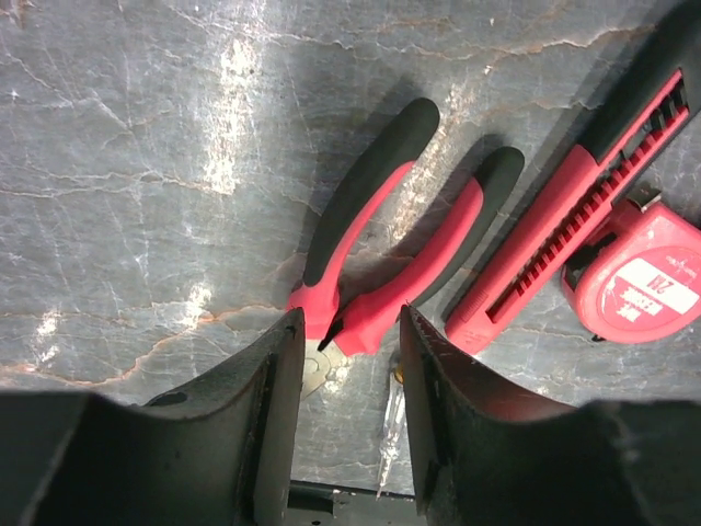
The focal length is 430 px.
**How far does the pliers @ (437, 247) lie from the point of view of this shot?**
16.8cm.

**the round tape measure @ (645, 285) further than 9.4cm from cam**
Yes.

**How far back from the lens is the cutter @ (571, 219)?**
16.8cm.

